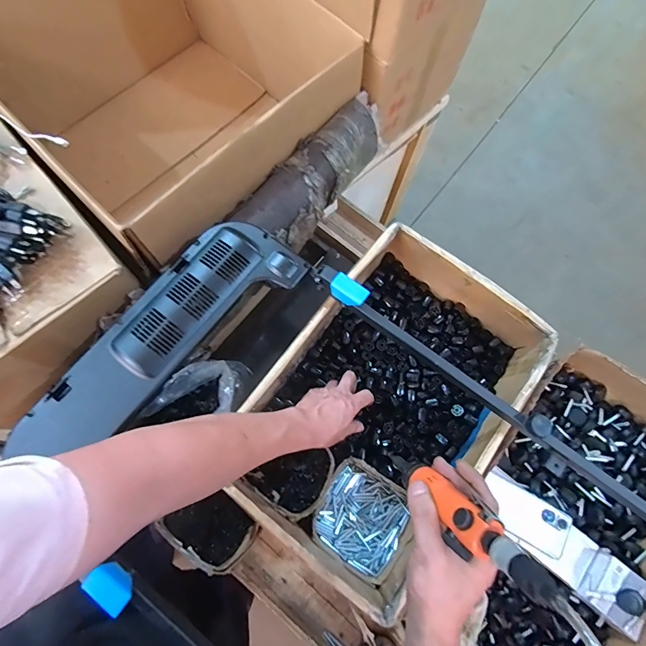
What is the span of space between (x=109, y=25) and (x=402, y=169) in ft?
2.674

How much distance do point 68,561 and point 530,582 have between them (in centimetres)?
33.5

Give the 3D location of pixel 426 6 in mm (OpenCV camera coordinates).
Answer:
(175, -531, 631)

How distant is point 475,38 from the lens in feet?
5.974

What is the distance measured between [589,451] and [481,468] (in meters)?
0.290

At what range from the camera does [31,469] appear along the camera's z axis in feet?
0.924

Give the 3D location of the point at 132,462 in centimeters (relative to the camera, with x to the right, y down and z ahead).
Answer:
(-17.3, 12.7, 34.1)

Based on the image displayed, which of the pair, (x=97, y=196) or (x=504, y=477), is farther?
(x=97, y=196)

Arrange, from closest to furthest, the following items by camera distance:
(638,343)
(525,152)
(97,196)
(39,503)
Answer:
(39,503), (97,196), (638,343), (525,152)

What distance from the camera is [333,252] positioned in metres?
0.861

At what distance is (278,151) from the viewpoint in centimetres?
67.2

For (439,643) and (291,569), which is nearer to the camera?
(439,643)

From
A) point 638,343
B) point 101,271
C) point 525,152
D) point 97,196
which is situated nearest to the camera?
point 101,271

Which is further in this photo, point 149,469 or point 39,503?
point 149,469

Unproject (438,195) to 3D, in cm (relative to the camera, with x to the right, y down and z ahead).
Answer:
(51.5, -56.8, 167.6)

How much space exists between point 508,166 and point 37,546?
2034 mm

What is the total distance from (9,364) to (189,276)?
0.923 feet

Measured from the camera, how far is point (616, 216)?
1.675 meters

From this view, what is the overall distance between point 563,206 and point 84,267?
1.895 metres

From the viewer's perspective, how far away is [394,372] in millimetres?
728

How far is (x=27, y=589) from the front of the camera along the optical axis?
23.9cm

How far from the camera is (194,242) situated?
0.580m

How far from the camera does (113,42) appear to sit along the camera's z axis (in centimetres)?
86.9
